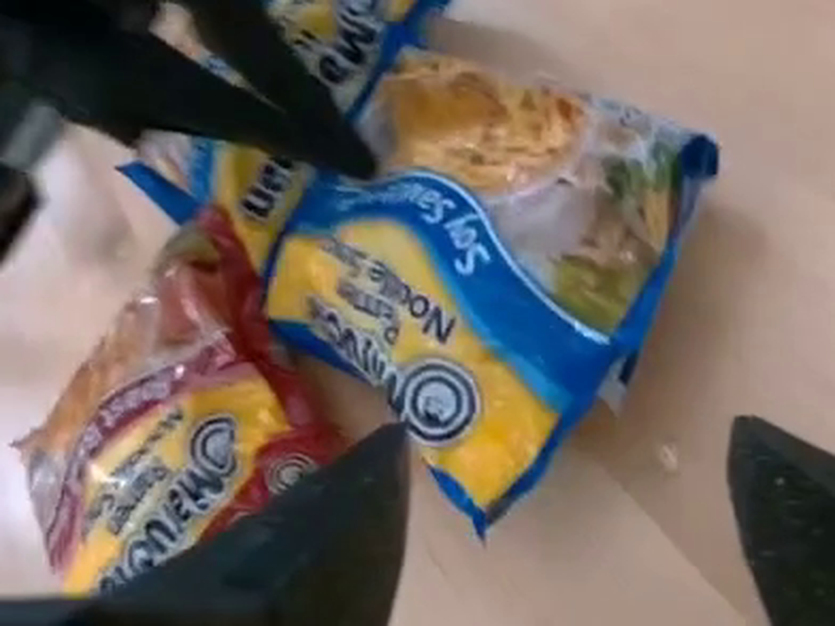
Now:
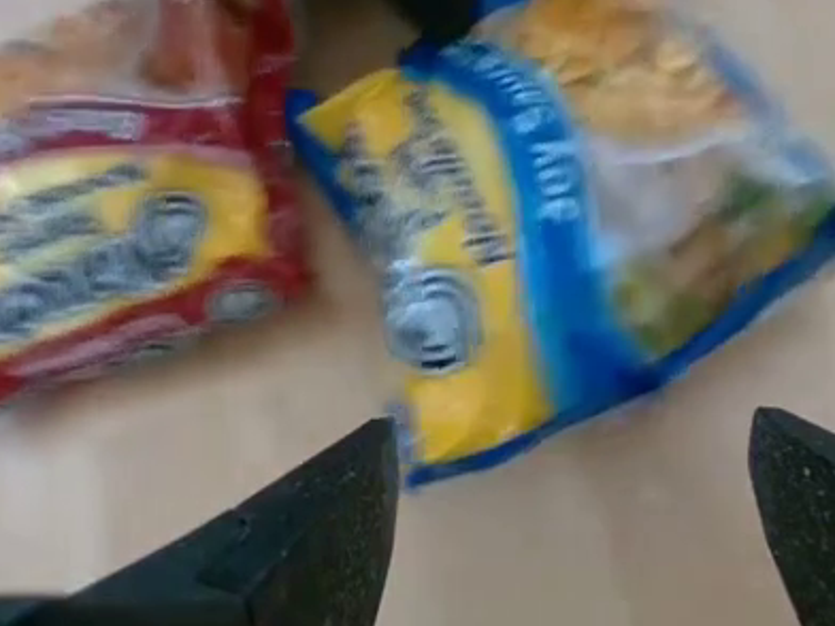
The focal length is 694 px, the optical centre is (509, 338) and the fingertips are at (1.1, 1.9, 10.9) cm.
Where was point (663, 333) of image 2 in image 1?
[609, 307]
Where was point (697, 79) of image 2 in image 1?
[538, 104]
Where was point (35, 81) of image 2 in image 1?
[97, 389]
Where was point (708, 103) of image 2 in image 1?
[558, 115]
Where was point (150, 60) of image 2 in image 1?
[162, 332]
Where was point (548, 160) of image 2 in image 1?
[459, 230]
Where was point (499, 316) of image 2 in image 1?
[479, 366]
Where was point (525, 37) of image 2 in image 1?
[411, 157]
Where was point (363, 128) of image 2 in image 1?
[313, 286]
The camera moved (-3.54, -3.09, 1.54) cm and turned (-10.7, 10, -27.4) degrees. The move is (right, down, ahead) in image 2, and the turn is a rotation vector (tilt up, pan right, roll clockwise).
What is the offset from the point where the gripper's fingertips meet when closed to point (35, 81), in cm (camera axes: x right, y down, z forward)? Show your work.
Same point in image 1: (97, 389)
Lens distortion: small
Without the rotation = (97, 389) rotated by (10.7, -10, 27.4) degrees = (-40, 1)
Parallax in y = 1 - 81 = -80 px
Pixels from centre = 1 - 338 = -337 px
Depth = (focal length * move down - pixels from centre * move ahead) / parallax = (694 * (-3.09) - (-337) * 1.54) / (-80) = (-2144.46 - (-518.98)) / (-80) = -1625.48 / (-80) = 20.3 cm
Right of the camera ≈ -14.1 cm
Down from the camera ≈ -7.6 cm
From the fingertips = (right, down, depth) - fingertips = (-14.1, -7.6, 20.3) - (1.1, 1.9, 10.9) = (-15.2, -9.5, 9.4) cm
Would the fingertips close on that exact spot? no
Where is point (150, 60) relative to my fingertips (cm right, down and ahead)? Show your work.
Same point in image 1: (162, 332)
Lens distortion: small
Without the rotation = (162, 332) rotated by (10.7, -10, 27.4) degrees = (62, -21)
Parallax in x = 62 - 150 = -88 px
Pixels from centre = 62 - 509 = -447 px
Depth = (focal length * move right - pixels from centre * move ahead) / parallax = (694 * (-3.54) - (-447) * 1.54) / (-88) = (-2456.76 - (-688.38)) / (-88) = -1768.38 / (-88) = 20.1 cm
Right of the camera ≈ -10.5 cm
Down from the camera ≈ -8.2 cm
From the fingertips = (right, down, depth) - fingertips = (-10.5, -8.2, 20.1) - (1.1, 1.9, 10.9) = (-11.6, -10.1, 9.2) cm
Would the fingertips close on that exact spot? no
